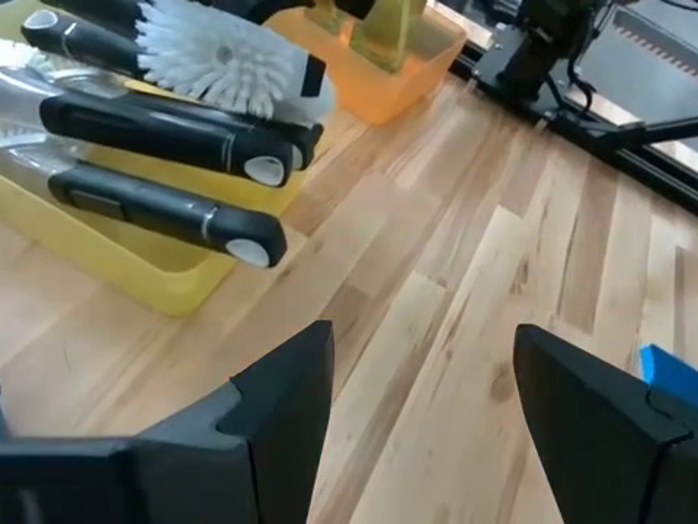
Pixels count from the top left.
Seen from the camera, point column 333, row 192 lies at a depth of 44.4 centimeters.
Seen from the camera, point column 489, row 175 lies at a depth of 52.6 centimeters.
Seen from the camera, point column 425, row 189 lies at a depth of 48.1 centimeters.
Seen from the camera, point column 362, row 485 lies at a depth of 29.7 centimeters.
